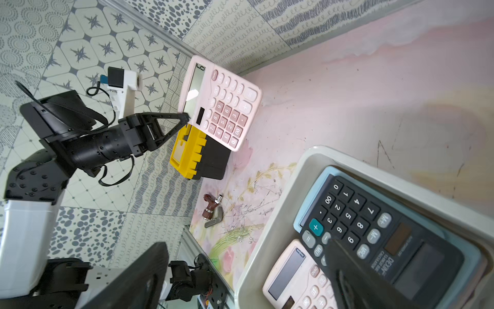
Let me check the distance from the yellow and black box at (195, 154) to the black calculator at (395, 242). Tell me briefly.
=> About 526mm.
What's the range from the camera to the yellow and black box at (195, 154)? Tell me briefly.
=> Somewhere near 589mm.
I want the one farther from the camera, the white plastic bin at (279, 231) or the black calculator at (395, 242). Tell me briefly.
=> It's the white plastic bin.
